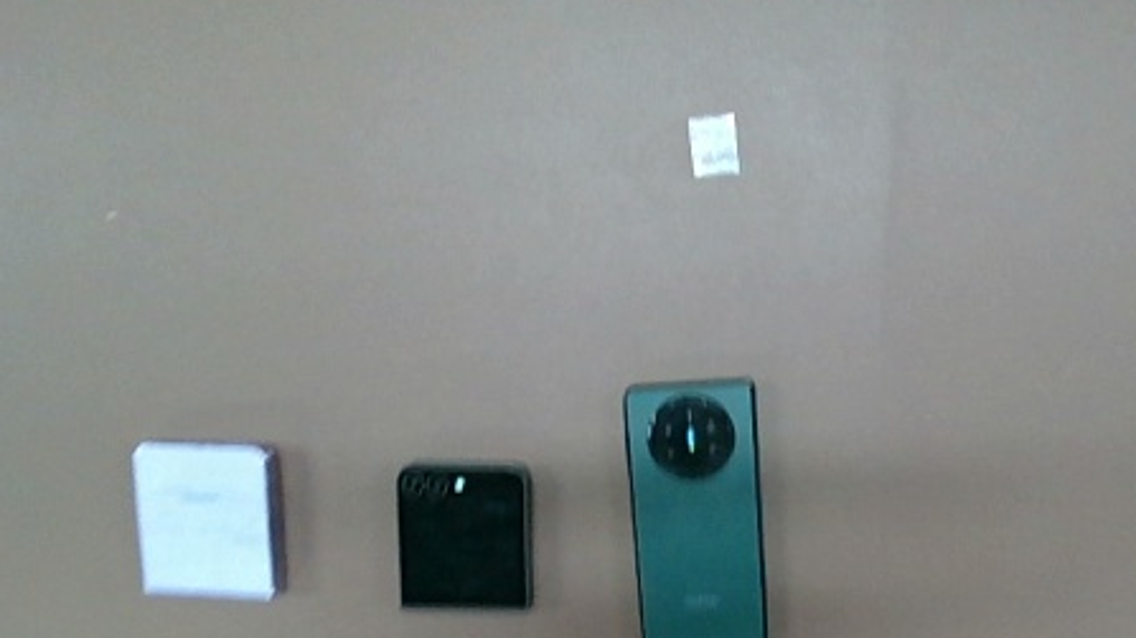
**Quick check: width of the small black phone at (463, 514) (inches)?**
2.8

**Give the depth of the small white tag at (712, 133) relative to the camera. Report lengths in inches.**
20.4

